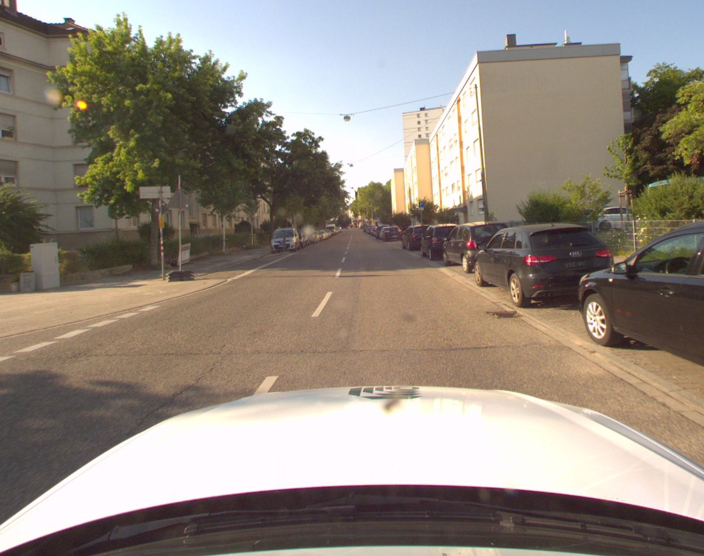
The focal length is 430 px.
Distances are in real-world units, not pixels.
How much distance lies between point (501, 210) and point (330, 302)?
30.5m

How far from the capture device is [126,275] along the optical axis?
62.6 feet

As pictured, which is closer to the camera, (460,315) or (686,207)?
(460,315)

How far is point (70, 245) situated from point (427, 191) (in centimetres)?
5430

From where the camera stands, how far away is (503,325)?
660 cm

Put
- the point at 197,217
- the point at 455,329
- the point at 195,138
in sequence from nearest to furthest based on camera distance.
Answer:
1. the point at 455,329
2. the point at 195,138
3. the point at 197,217

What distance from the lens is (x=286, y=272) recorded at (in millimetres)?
16397

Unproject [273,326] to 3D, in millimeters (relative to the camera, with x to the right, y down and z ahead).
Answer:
(-1272, 750, 7340)

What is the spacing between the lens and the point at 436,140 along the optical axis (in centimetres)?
6417

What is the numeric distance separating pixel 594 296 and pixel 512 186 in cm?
3365

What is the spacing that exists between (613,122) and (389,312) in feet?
122

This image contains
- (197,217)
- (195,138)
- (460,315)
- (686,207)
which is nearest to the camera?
(460,315)

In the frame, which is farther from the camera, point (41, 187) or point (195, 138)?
point (41, 187)

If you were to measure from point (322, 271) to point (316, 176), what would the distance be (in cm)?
2826

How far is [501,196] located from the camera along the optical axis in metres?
36.1

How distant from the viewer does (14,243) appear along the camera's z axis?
18373 millimetres

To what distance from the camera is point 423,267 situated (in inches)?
641

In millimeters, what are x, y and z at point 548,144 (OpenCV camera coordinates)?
(17094, -11397, 35285)

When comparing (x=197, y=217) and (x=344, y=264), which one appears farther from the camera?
(x=197, y=217)

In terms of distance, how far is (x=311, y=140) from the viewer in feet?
148

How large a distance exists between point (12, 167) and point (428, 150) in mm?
57684

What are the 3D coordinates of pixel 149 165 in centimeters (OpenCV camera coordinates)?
(-808, -448, 1740)

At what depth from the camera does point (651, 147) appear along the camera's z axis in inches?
1275
